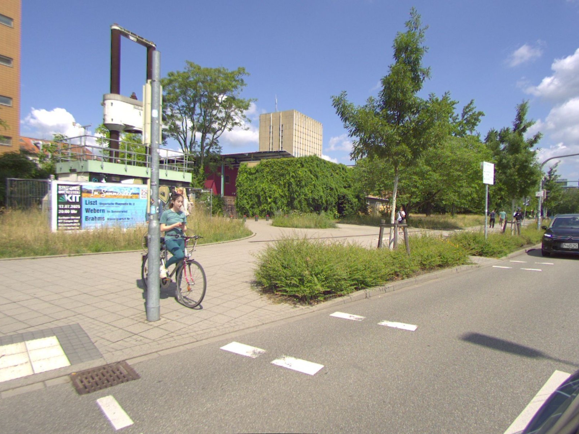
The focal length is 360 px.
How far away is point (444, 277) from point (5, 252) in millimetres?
10499

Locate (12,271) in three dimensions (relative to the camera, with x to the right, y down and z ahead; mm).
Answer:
(-5499, 1034, 6955)

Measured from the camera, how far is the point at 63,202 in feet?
37.2

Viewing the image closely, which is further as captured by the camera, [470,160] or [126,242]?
[470,160]

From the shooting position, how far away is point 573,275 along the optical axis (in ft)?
30.3

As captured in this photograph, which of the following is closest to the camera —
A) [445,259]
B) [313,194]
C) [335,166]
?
[445,259]

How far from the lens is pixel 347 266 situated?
21.6 feet

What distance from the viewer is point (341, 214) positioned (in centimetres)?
3674

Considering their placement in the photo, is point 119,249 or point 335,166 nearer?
point 119,249

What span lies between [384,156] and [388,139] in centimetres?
124

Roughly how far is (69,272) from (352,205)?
1220 inches

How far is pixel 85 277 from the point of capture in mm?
6786

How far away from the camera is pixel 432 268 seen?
9.21 meters

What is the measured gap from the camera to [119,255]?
9183 mm

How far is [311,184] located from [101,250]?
2462 cm

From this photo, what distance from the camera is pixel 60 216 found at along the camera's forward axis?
1133cm

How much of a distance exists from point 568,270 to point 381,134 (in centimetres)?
654

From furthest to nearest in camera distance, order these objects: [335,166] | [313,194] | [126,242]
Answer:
[335,166] → [313,194] → [126,242]

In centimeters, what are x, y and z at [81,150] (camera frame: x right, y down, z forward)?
(-755, -233, 1274)

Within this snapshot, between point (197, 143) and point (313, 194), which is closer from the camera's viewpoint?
point (313, 194)

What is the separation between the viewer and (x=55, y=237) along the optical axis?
9.65 metres

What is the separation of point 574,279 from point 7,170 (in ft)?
78.6

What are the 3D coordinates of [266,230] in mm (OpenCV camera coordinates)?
(-1220, 687, 19013)
